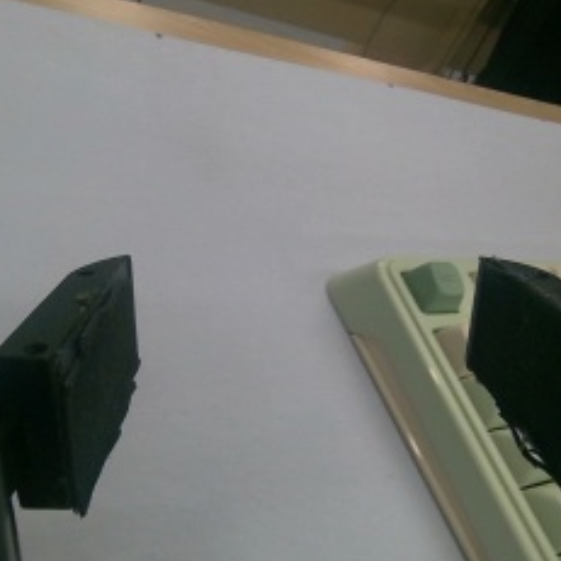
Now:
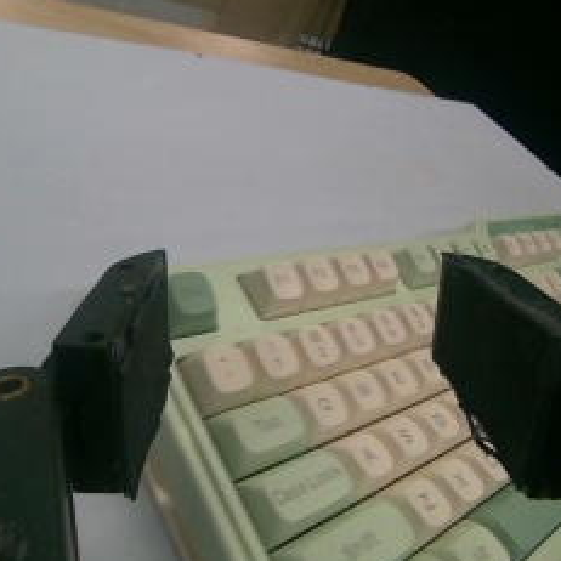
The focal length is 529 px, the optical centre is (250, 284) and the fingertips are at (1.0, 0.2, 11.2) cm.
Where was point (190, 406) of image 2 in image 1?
[448, 366]
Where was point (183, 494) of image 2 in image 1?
[443, 436]
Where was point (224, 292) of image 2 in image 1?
[466, 282]
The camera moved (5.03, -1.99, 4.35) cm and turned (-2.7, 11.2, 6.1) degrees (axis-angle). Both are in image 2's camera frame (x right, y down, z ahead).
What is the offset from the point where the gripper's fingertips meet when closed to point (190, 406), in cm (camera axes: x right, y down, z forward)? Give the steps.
Same point in image 1: (448, 366)
Lens distortion: small
With the camera's turn undone = (448, 366) rotated by (2.7, -11.2, -6.1) degrees = (342, 322)
Disparity in x = 342 - 190 = 152 px
Pixels from centre = 342 - 250 = 92 px
Depth = (focal length * move right - pixels from centre * move ahead) / disparity = (529 * 5.03 - 92 * 4.35) / 152 = (2660.87 - 400.2) / 152 = 2260.67 / 152 = 14.9 cm
Right of the camera = (x - centre x) * depth / focal length = (190 - 250) * 14.9 / 529 = -1.7 cm
Down from the camera = (y - centre y) * depth / focal length = (406 - 284) * 14.9 / 529 = 3.4 cm
From the fingertips = (right, down, depth) - fingertips = (-1.7, 3.4, 14.9) - (1.0, 0.2, 11.2) = (-2.7, 3.2, 3.7) cm
Is that point where the fingertips would close? no
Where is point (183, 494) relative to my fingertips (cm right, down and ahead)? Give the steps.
Same point in image 1: (443, 436)
Lens distortion: small
With the camera's turn undone = (443, 436) rotated by (2.7, -11.2, -6.1) degrees = (344, 388)
Disparity in x = 344 - 183 = 161 px
Pixels from centre = 344 - 250 = 94 px
Depth = (focal length * move right - pixels from centre * move ahead) / disparity = (529 * 5.03 - 94 * 4.35) / 161 = (2660.87 - 408.9) / 161 = 2251.97 / 161 = 14.0 cm
Right of the camera = (x - centre x) * depth / focal length = (183 - 250) * 14.0 / 529 = -1.8 cm
Down from the camera = (y - centre y) * depth / focal length = (494 - 284) * 14.0 / 529 = 5.6 cm
From the fingertips = (right, down, depth) - fingertips = (-1.8, 5.6, 14.0) - (1.0, 0.2, 11.2) = (-2.8, 5.4, 2.8) cm
Is that point where the fingertips would close? no
